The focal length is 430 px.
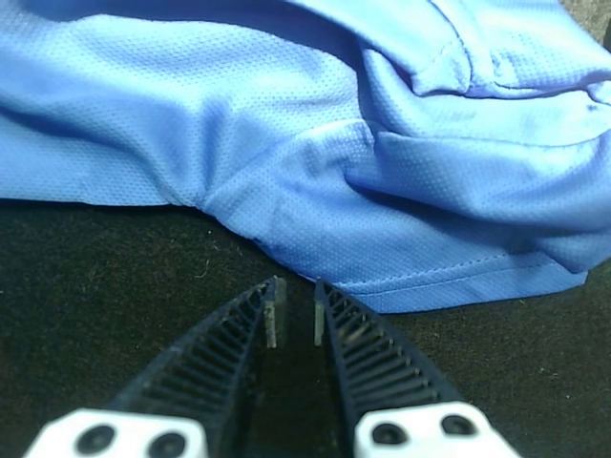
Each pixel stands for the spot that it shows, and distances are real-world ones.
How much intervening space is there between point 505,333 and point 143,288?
140 millimetres

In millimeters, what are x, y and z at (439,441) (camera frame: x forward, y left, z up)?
(74, -23, -37)

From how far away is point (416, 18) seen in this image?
12.8 cm

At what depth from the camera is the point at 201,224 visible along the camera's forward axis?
0.159 metres

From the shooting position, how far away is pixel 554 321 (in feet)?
0.558

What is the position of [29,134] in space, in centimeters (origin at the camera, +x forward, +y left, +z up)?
(14.8, 9.3, 3.0)

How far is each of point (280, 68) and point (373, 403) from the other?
10.7 cm

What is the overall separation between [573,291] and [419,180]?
3.39 inches

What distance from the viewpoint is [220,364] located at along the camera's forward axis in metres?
0.097

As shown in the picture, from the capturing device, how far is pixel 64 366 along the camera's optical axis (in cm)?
16.8

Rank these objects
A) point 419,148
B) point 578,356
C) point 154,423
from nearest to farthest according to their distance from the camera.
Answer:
1. point 154,423
2. point 419,148
3. point 578,356

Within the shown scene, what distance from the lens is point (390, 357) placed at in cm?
9.9

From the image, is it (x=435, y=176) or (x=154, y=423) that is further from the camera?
(x=435, y=176)

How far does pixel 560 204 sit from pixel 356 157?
0.215 feet

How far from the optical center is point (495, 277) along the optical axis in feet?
0.532

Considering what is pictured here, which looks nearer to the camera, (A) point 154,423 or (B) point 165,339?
(A) point 154,423

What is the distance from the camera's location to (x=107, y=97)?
0.143m

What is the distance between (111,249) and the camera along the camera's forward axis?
0.160 meters

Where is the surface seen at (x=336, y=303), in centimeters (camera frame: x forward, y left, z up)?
(12.3, -1.0, -2.3)

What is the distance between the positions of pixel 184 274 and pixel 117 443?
0.093 meters

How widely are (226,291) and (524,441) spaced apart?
138mm

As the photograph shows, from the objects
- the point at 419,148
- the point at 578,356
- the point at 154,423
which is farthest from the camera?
the point at 578,356

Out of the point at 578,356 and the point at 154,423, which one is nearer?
the point at 154,423
